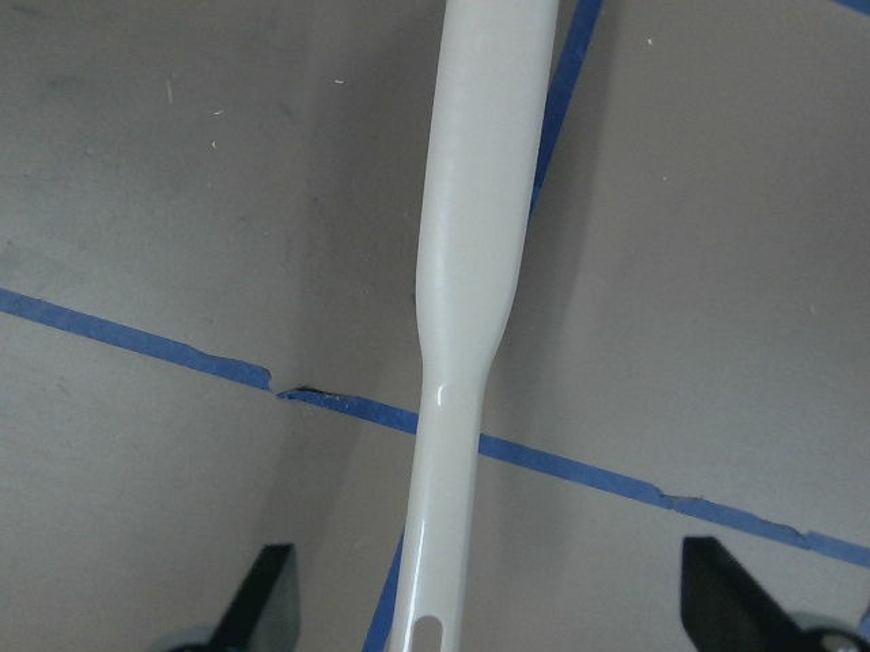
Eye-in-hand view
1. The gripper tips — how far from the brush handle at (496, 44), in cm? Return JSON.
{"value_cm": 16.5}
